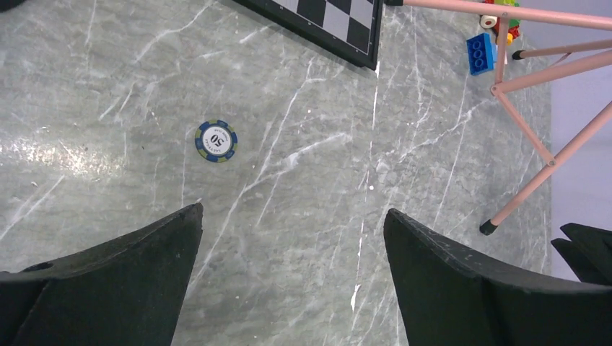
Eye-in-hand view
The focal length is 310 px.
gripper pushed 40 cm where it points... still short of the chessboard @ 336,23? True or false? False.
L/R offset to the chessboard @ 336,23 from the tips? In centimetres, please. Digits only. Count right as positive. 4.0
